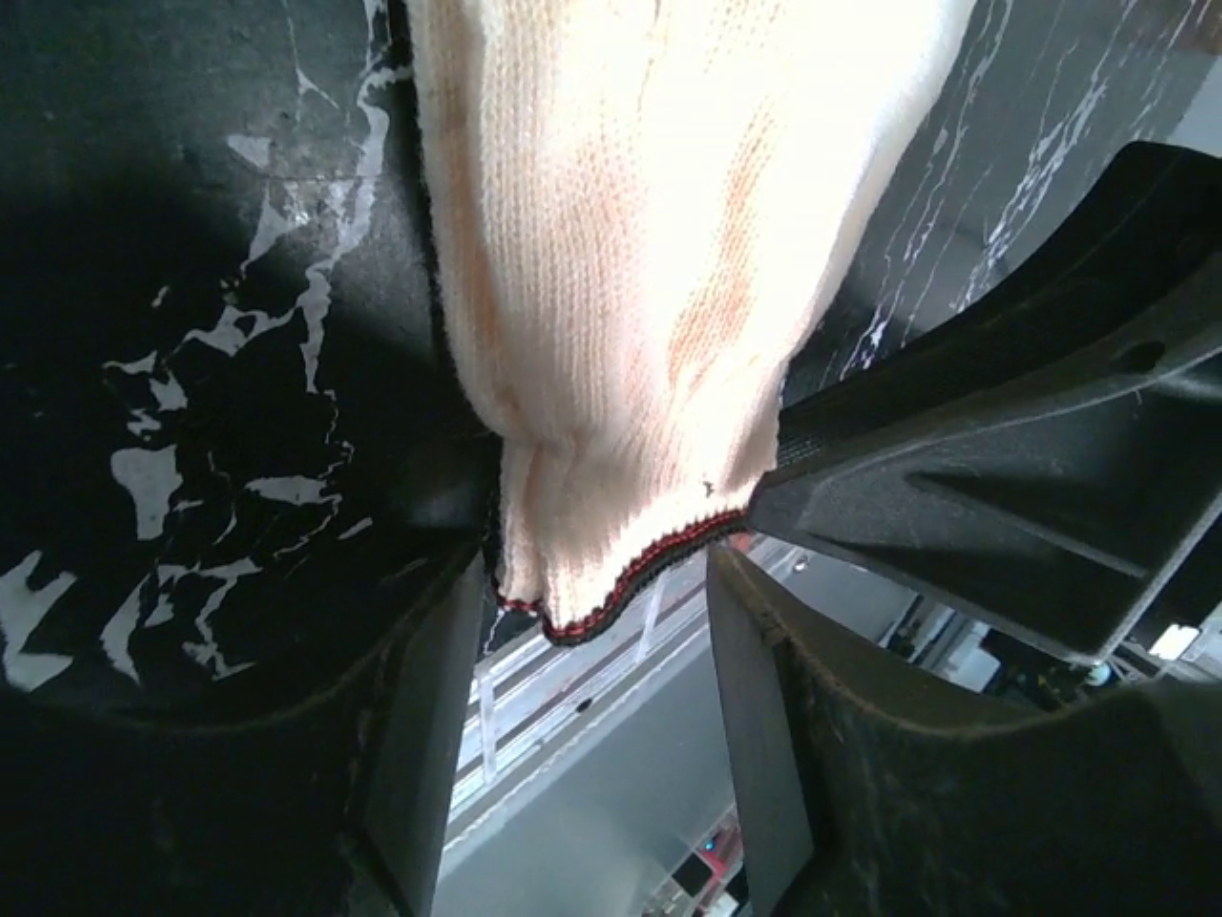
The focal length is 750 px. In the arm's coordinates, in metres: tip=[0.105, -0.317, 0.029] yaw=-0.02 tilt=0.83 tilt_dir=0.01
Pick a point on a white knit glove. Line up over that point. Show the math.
White knit glove: at (659, 172)
Spot straight below the gripper: (592, 559)
Error right in the image ≈ 0.019 m
Error up in the image ≈ 0.072 m
Image right, in the arm's axes = (cos(yaw), sin(yaw)) = (cos(-0.02), sin(-0.02)) = (1.000, -0.020)
Image up, in the arm's axes = (-sin(yaw), cos(yaw)) = (0.020, 1.000)
Move = error right × image right + error up × image up = 0.019 × (1.000, -0.020) + 0.072 × (0.020, 1.000) = (0.020, 0.072) m
Target = tip + move = (0.105, -0.317) + (0.020, 0.072) = (0.125, -0.245) m
Length of the move = √(0.020² + 0.072²) = 0.075 m
Lined up to begin with (within 0.02 m)? 0.075 ≥ 0.02, so no
